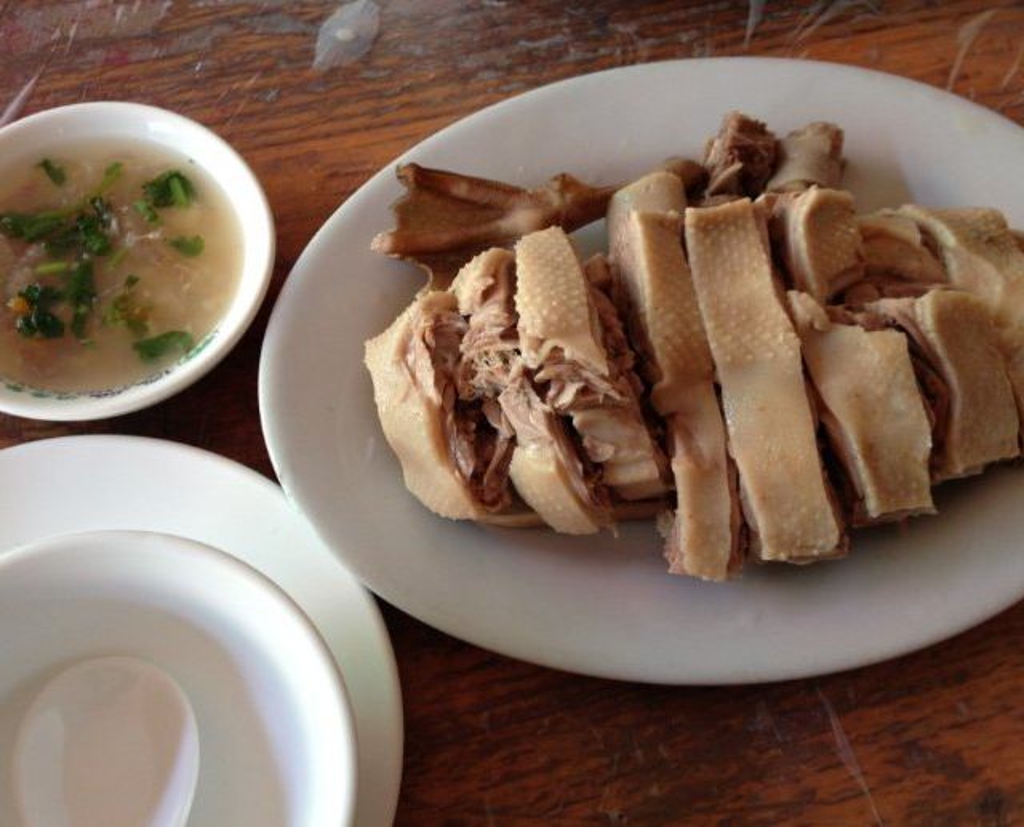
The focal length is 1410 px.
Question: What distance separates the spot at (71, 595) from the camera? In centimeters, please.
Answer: 37.6 cm

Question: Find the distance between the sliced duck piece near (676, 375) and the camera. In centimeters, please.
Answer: 41.2 cm

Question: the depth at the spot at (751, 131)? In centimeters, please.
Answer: 46.7 cm

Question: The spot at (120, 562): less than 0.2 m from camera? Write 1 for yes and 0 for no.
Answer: 0

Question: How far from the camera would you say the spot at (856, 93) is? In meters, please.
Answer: 0.488 m

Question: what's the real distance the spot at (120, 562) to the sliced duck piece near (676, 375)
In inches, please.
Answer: 6.5 in

